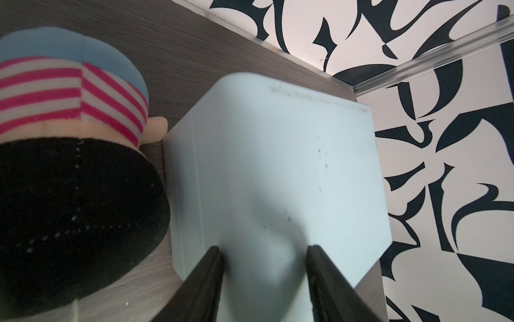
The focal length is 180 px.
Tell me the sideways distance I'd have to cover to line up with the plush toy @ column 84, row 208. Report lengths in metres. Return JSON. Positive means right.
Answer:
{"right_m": -0.091}
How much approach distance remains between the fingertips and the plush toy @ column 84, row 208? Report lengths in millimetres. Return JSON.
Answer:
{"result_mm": 9}
